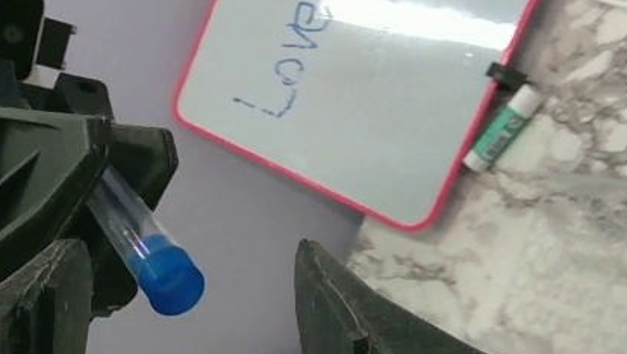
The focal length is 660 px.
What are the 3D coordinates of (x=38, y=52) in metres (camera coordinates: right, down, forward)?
(-0.123, -0.056, 0.280)

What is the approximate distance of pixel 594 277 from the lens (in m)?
0.46

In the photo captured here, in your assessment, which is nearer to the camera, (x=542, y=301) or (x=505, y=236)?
(x=542, y=301)

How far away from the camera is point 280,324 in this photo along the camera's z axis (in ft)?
2.53

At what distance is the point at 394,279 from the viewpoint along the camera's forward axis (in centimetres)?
65.2

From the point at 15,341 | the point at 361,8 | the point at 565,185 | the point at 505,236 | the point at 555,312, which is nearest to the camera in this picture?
the point at 15,341

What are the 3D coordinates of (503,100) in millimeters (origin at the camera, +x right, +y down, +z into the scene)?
(160, -66, 595)

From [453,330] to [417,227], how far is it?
0.10 m

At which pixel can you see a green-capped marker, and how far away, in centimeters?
[500,130], 56.9 centimeters

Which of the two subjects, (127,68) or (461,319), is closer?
(461,319)

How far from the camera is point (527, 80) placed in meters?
0.57

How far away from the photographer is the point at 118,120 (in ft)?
2.26

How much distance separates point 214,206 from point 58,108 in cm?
49.1

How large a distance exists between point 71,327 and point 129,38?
611 millimetres

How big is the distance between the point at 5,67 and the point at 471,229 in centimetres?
43.2

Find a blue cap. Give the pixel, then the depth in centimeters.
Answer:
(152, 259), 13.7 centimeters

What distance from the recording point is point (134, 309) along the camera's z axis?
70.4 centimetres

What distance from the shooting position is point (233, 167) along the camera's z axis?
0.73 m

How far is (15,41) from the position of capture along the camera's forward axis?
0.27 m
